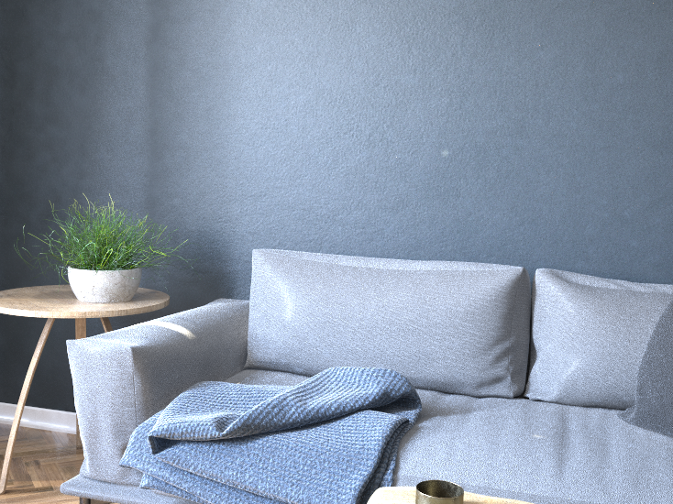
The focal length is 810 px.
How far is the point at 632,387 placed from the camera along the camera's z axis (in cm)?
220

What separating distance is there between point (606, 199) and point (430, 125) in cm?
61

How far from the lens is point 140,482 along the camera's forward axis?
2084 millimetres

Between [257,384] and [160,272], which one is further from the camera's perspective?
[160,272]

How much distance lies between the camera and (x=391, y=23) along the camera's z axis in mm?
2710

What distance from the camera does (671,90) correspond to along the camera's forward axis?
249cm

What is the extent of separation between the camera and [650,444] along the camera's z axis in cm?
198

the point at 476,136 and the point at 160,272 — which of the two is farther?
the point at 160,272

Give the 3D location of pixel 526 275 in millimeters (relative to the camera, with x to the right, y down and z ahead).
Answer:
(556, 68, 2399)

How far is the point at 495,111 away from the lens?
264cm

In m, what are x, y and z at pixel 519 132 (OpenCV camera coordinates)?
(0.59, -0.39, 2.63)

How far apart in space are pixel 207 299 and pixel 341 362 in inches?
29.5

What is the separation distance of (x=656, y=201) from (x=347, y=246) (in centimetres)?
100

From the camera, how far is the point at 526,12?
259 cm

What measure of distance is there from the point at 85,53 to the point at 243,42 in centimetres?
65

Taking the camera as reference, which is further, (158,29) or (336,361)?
(158,29)

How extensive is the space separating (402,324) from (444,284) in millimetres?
170

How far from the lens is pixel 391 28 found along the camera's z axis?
107 inches

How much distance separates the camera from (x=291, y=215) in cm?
286

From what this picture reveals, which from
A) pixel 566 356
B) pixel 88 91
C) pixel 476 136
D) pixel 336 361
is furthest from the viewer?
pixel 88 91

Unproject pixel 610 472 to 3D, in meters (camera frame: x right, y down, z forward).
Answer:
(0.61, 0.49, 1.84)

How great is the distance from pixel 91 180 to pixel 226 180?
1.84ft

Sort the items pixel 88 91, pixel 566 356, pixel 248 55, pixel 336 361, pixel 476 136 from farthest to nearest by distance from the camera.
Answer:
pixel 88 91, pixel 248 55, pixel 476 136, pixel 336 361, pixel 566 356
